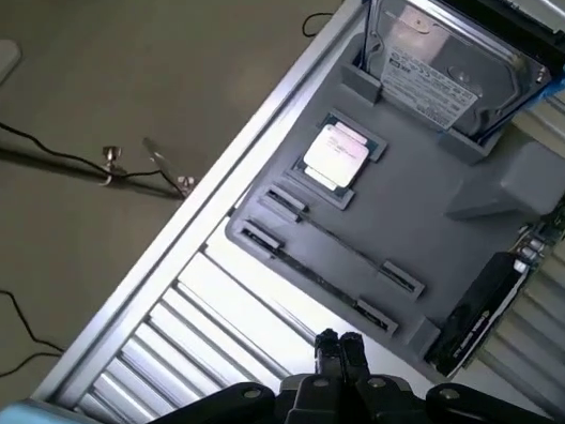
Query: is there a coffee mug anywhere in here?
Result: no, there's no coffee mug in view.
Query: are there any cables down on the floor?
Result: yes, there are black cables on the floor at the left.
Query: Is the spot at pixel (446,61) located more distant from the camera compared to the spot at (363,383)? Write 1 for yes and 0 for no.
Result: 1
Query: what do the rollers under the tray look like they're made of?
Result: shiny metal
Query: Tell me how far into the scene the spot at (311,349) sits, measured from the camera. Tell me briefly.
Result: Maybe 0.344 m.
